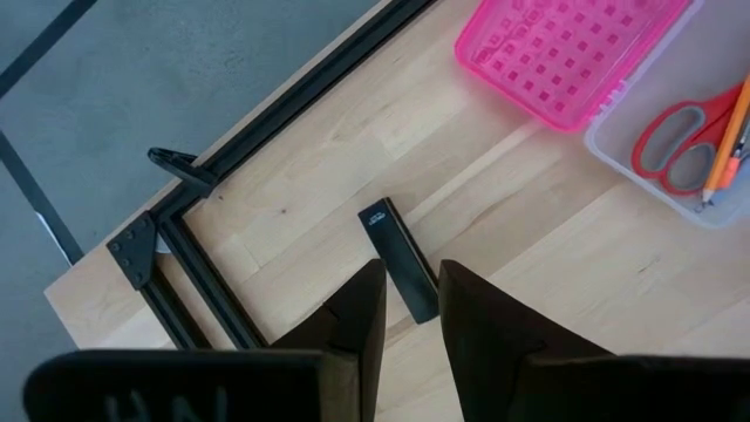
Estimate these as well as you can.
<question>Which way, right or left, should the pink lid be shifted to be centred horizontally in the image?
(A) left (B) right</question>
<answer>(A)</answer>
<question>Compared with the red-handled scissors, which side is the pink lid on in the image, left or right?
(A) left (B) right</question>
<answer>(A)</answer>
<question>So if the arm pushes the gripper 60 centimeters forward, do the fingertips end up past the pink lid or not?
(A) Yes (B) No</question>
<answer>(A)</answer>
<question>Hey, if I nudge the gripper 42 centimeters forward, are the fingertips going to end up short of the red-handled scissors?
(A) Yes (B) No</question>
<answer>(B)</answer>
<question>In this image, which way should the gripper move vertically to get farther from the pink lid? Pick up or down.
(A) down (B) up</question>
<answer>(A)</answer>
